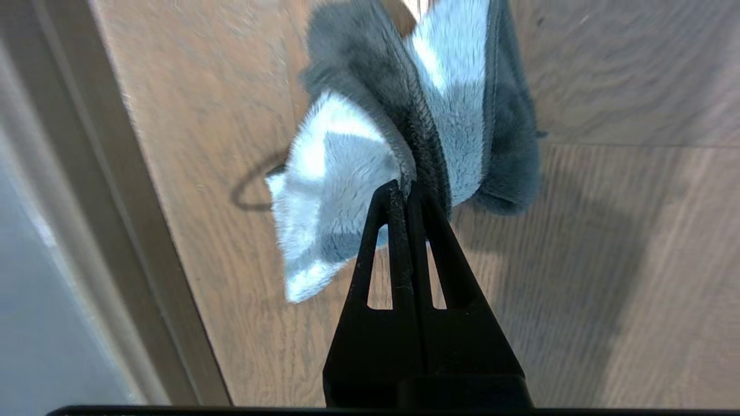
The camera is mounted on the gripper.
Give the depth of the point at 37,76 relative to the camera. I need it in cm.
19.3 cm
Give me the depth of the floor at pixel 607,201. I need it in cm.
20.9 cm
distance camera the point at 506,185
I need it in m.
0.186 m
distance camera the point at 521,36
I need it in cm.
17.8 cm
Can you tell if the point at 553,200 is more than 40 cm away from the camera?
nope
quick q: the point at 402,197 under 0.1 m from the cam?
nope
